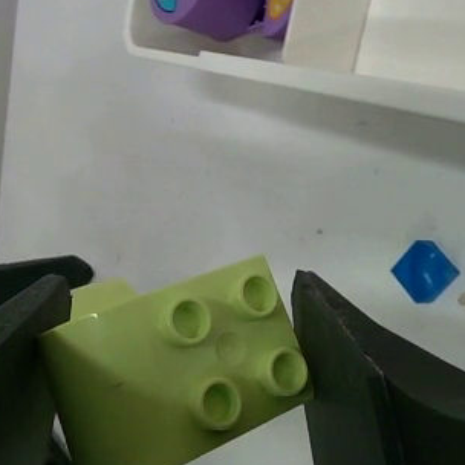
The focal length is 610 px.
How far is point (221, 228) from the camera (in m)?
0.313
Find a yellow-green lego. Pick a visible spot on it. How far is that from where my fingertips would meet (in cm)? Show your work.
Where the fingertips would meet: pixel (181, 286), depth ≈ 14.9 cm
Yellow-green lego: pixel (167, 372), depth ≈ 11.5 cm
Ahead = object depth − fingertip depth = 11.5 − 14.9 = -3.4 cm
Right of the fingertips ≈ -0.2 cm
Down from the fingertips ≈ 1.2 cm
Straight-line distance = √(ahead² + right² + down²) = √((-3.4)² + (-0.2)² + 1.2²) = 3.6 cm
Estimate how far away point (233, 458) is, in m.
0.299
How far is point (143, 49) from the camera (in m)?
0.265
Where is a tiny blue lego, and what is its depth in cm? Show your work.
Position in the image: (422, 271)
Edges: (406, 253), (442, 290)
Span in pixels = √((442 − 406)² + (290 − 253)²) = 52 px
Physical span ≈ 1.7 cm
Depth = focal length × physical span / span in pixels = 610 × 1.7 / 52 = 19.9 cm
